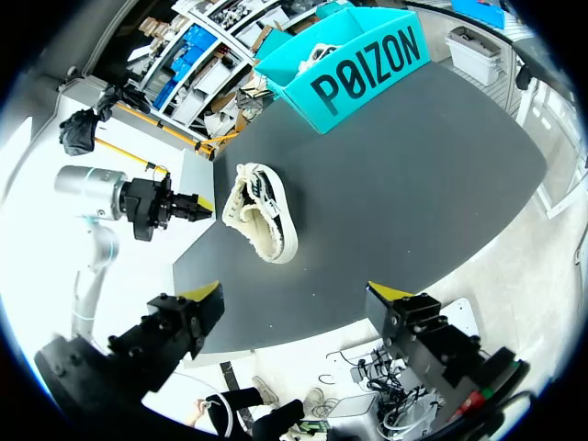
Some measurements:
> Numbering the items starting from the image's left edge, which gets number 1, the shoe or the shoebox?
the shoe
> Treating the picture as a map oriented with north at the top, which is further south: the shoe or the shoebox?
the shoe
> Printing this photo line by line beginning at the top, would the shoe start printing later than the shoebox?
yes
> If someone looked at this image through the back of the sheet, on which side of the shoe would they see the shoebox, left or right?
left
